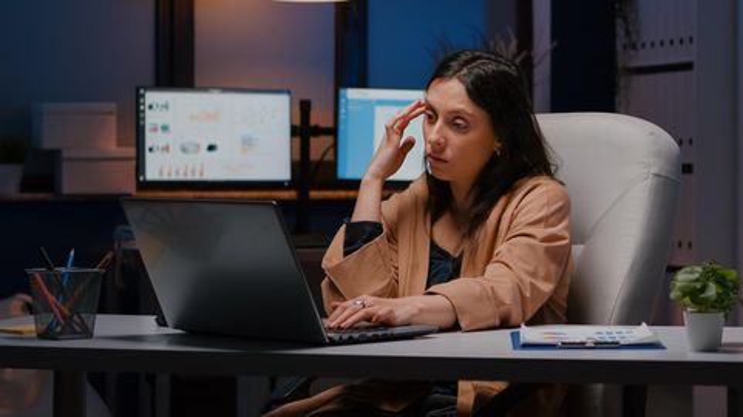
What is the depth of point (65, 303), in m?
2.205
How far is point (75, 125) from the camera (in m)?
5.605
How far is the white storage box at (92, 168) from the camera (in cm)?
554.7
